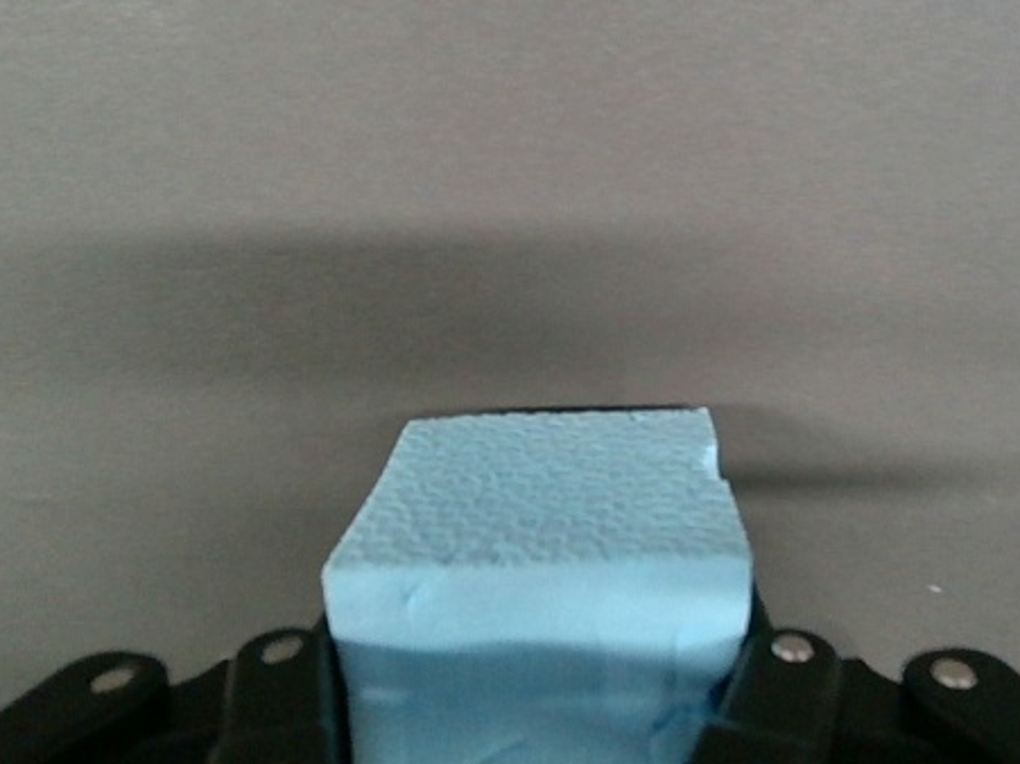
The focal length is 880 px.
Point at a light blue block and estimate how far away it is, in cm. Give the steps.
Location: (537, 582)
Endpoints: (326, 611), (747, 611)
Apparent size = 747 - 326 = 421 px
True size ≈ 5.8 cm
Depth = focal length * true size / apparent size = 880 * 5.8 / 421 = 12.1 cm
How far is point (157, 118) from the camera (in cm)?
17.3
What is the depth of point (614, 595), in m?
0.121
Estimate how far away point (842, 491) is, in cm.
18.4
